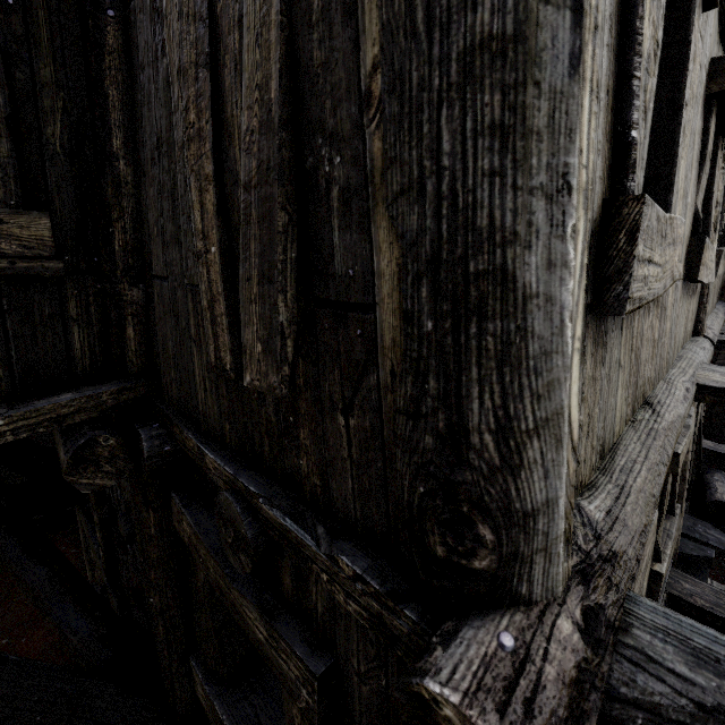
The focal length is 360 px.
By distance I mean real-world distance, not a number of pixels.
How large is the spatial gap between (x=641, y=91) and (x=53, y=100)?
8.51ft

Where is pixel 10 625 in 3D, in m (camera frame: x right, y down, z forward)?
(-8.56, 6.41, 8.82)

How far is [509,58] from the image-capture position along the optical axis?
0.60 m

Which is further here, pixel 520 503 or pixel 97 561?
pixel 97 561

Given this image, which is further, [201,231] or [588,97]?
[201,231]

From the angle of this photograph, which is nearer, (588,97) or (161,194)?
(588,97)

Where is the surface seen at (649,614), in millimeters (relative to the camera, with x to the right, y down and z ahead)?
(664, 583, 838)

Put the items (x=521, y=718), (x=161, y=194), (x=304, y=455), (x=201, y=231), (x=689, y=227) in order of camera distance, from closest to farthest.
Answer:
(x=521, y=718), (x=304, y=455), (x=201, y=231), (x=161, y=194), (x=689, y=227)

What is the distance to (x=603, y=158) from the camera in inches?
37.4

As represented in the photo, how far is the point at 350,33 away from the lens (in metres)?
0.79

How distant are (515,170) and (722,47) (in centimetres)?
416

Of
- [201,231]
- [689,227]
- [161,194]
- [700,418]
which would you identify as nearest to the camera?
[201,231]

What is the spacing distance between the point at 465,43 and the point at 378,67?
0.66 ft

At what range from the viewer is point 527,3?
1.93ft

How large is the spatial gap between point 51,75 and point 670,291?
3583 millimetres

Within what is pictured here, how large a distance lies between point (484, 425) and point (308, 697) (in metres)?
1.26

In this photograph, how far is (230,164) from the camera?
49.1 inches

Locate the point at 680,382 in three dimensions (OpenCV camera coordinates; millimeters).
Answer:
(1998, 125, 2279)

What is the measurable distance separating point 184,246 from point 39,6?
151 cm

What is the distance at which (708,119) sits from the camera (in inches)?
97.9

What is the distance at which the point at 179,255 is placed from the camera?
169 centimetres

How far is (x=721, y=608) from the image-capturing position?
12.7ft

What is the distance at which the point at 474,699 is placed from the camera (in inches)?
23.8
